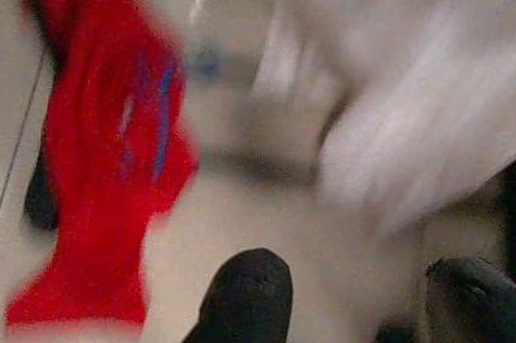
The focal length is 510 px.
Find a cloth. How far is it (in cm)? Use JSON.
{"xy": [120, 158], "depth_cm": 60.3}
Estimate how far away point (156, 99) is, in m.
0.634
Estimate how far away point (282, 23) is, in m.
0.669
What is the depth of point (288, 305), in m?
0.087
